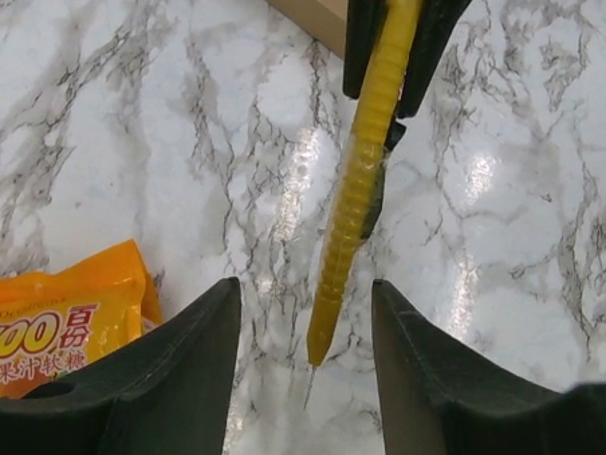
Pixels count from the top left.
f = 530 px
Sideways bump of the orange snack packet at (x=11, y=334) with the gripper: trailing edge is left or right, camera view? right
To keep the orange snack packet at (x=11, y=334) in the shot while discarding one half, left or right, which half goes? right
